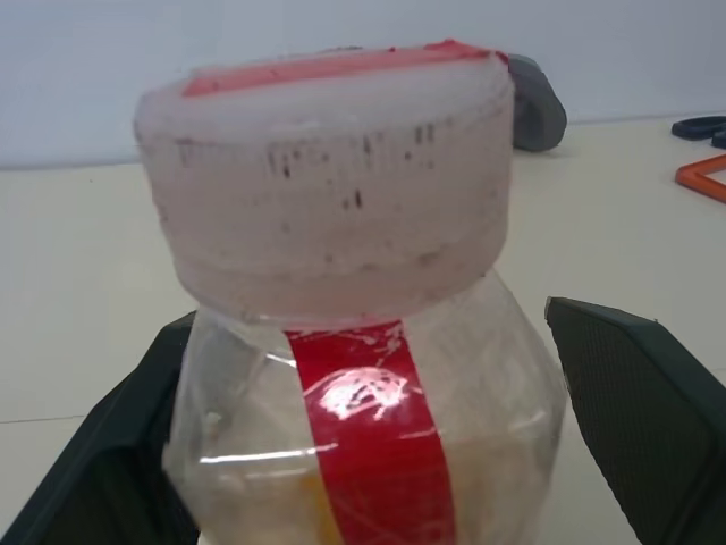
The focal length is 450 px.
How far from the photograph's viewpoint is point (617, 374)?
75 mm

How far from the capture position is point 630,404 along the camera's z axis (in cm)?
7.2

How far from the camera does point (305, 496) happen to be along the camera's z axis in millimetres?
63

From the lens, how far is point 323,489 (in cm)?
6.3

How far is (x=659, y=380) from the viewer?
0.07 metres

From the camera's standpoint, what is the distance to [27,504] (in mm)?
56

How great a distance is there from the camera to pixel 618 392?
7.5cm

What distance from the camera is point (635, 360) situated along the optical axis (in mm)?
71
